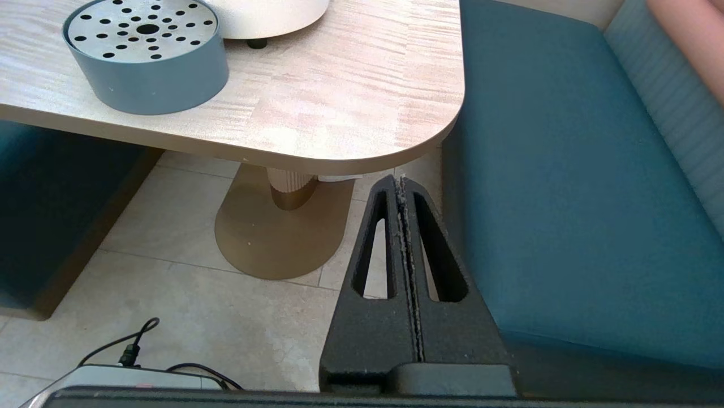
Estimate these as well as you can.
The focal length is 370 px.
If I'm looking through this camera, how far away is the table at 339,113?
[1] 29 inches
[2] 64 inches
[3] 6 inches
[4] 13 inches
[4]
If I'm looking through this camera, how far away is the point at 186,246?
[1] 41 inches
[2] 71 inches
[1]
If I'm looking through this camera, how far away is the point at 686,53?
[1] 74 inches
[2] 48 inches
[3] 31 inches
[3]
